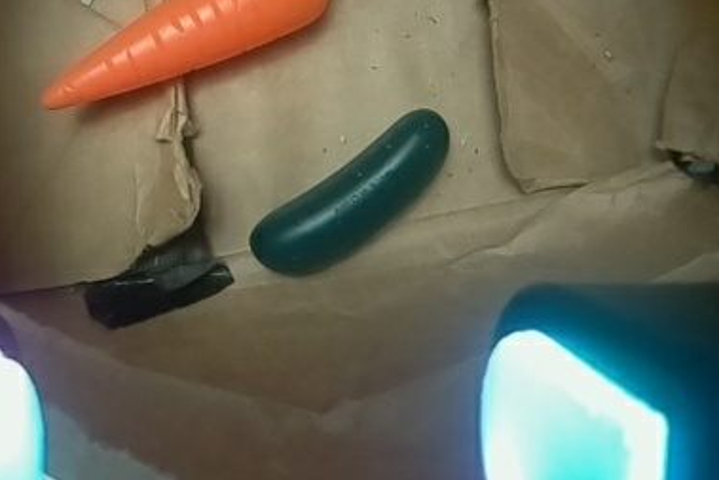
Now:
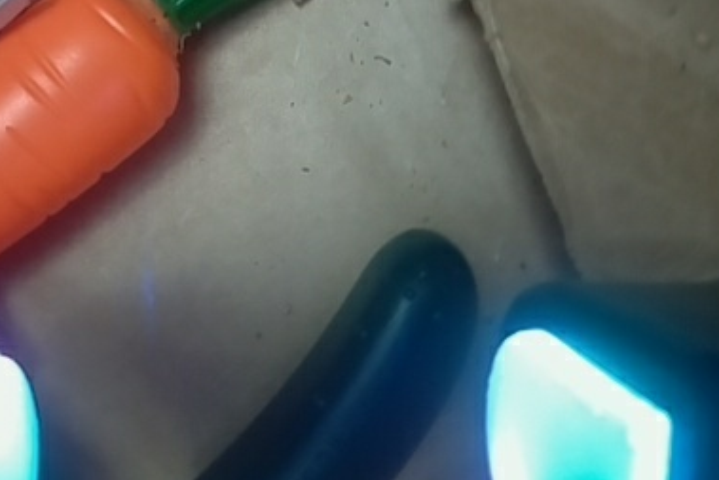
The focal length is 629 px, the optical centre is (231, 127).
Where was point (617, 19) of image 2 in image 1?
[564, 31]
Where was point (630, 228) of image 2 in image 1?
[537, 140]
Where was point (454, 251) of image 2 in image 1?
[444, 124]
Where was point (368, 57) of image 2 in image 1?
[425, 16]
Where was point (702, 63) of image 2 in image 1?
[605, 67]
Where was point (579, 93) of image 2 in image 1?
[530, 63]
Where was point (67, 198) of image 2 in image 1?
[257, 43]
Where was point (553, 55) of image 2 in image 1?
[522, 40]
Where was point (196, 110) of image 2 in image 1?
[324, 20]
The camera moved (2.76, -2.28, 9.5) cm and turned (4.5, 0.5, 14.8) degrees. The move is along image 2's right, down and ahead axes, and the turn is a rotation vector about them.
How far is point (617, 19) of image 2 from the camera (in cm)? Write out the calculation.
Same point in image 1: (564, 31)
Lens distortion: too large to triangulate
Depth by eye ≈ 11.0 cm
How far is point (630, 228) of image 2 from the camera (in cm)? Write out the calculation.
Same point in image 1: (537, 140)
Lens distortion: too large to triangulate
Depth by eye ≈ 10.5 cm
